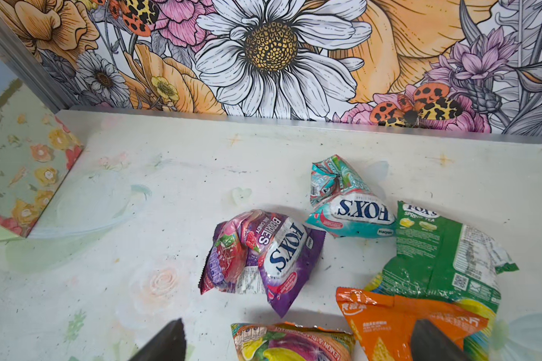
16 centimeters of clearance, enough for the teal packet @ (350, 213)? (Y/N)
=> Y
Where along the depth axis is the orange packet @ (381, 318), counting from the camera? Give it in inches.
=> Roughly 9 inches
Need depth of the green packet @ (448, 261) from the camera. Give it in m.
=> Roughly 0.26 meters
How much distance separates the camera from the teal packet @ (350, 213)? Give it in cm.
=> Roughly 30 centimeters
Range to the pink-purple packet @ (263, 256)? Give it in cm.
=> Roughly 29 centimeters
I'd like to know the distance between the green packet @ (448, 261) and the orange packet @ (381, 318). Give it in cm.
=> Roughly 9 centimeters
